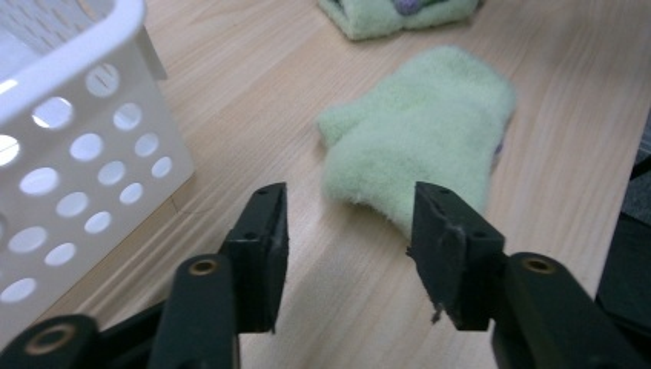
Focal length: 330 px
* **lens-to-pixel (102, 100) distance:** 9.5 centimetres.
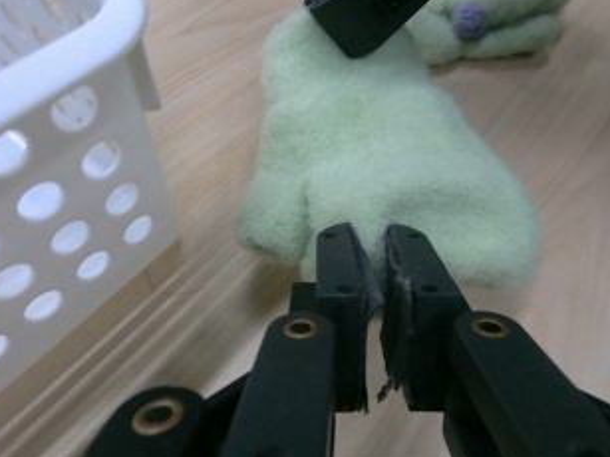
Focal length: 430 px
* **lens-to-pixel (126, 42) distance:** 7.6 centimetres.
